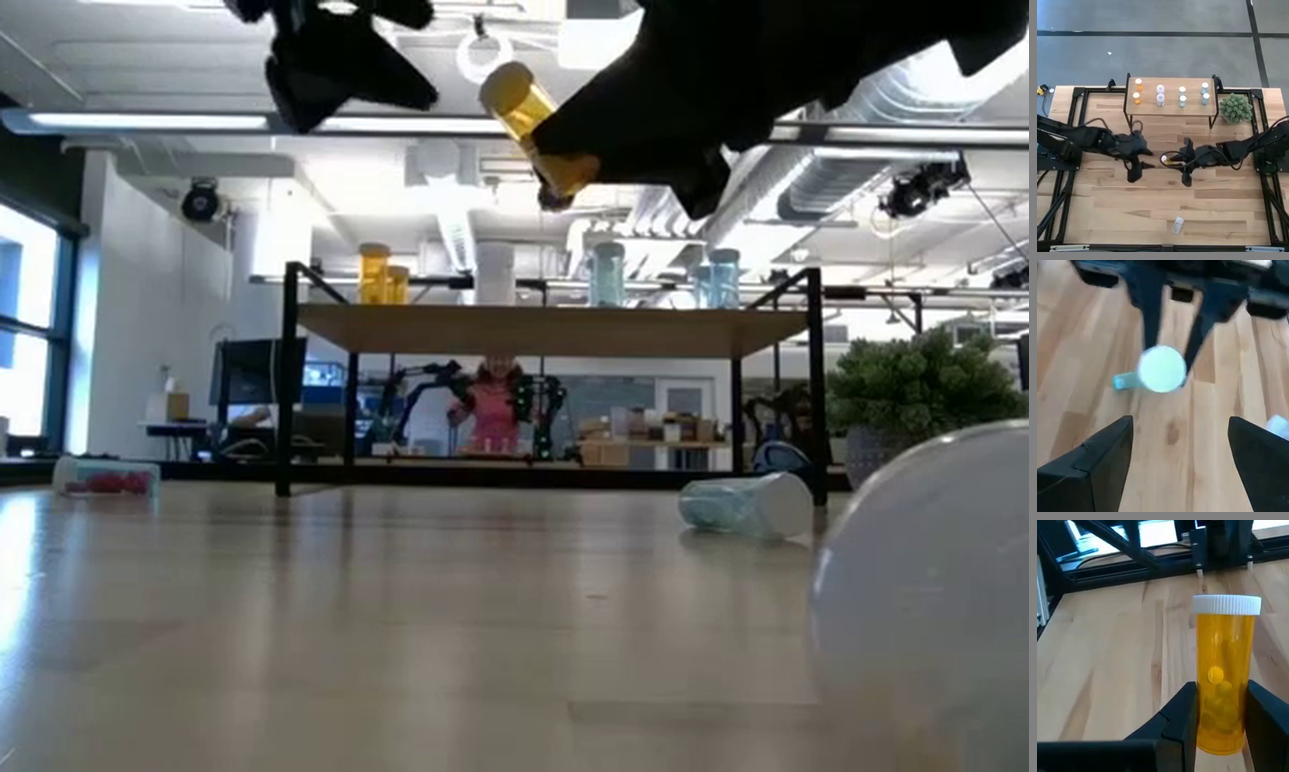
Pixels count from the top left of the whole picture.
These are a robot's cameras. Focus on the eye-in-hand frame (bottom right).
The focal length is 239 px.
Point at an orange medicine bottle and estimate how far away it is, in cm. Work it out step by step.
Pixel: (1225, 665)
Edges: (1227, 594), (1227, 754)
Apparent span = 754 - 594 = 160 px
Real span ≈ 6.3 cm
Depth = focal length · real span / apparent span = 239 · 6.3 / 160 = 9.4 cm
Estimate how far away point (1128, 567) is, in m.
0.534
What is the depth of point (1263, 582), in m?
0.459
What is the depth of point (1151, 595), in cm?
47.7
